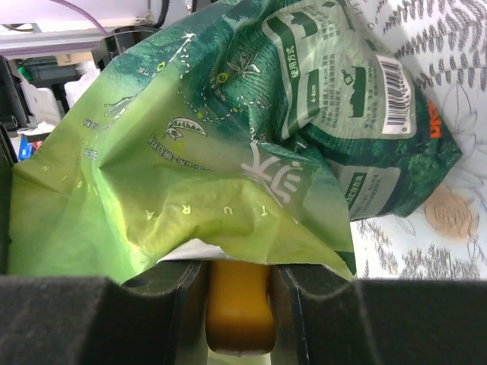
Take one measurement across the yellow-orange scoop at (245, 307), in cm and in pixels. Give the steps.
True span ~ 1.8 cm
Edge pixels: (207, 307), (268, 307)
Span in the image = 268 - 207 = 61 px
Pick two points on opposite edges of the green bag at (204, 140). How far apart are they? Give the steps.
True span ~ 21.5 cm
Edge pixels: (45, 142), (451, 137)
Span in the image = sqrt((451 - 45)**2 + (142 - 137)**2) = 406 px
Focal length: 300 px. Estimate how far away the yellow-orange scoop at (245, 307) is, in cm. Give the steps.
Distance = focal length * true span / span in the image = 300 * 1.8 / 61 = 8.9 cm
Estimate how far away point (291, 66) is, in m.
0.14
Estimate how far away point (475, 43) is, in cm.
13.8
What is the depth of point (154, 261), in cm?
9.8
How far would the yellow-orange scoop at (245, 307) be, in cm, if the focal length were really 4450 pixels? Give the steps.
Distance = focal length * true span / span in the image = 4450 * 1.8 / 61 = 131.3 cm
